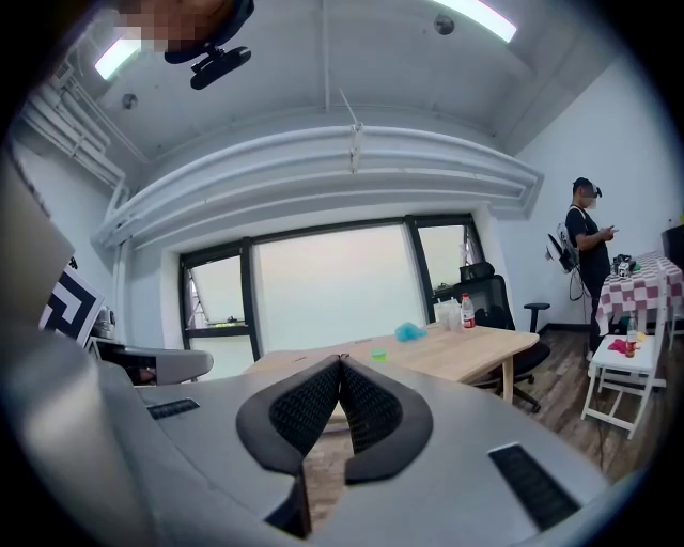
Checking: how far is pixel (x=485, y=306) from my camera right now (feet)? 3.6 feet.
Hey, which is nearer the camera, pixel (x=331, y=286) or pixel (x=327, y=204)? Pixel (x=327, y=204).
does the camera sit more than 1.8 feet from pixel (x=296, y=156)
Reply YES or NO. YES.
